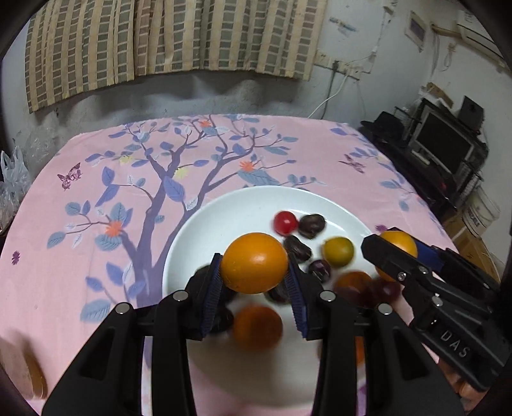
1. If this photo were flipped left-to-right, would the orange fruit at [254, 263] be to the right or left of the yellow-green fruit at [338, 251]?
right
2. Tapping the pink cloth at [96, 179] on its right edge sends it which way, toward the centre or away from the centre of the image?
away from the centre
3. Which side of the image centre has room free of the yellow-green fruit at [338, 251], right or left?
left
